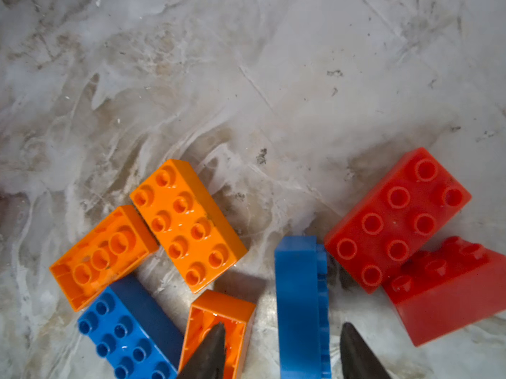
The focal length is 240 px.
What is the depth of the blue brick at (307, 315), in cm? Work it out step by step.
Real span ≈ 2.4 cm
Endpoints: (277, 316), (328, 315)
Span in the image = √((328 − 277)² + (316 − 315)²) = 51 px
Distance = focal length × real span ÷ span in the image = 240 × 2.4 ÷ 51 = 11.3 cm
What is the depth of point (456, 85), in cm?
12.4
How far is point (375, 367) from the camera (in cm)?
7.0
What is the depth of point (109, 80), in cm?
15.2
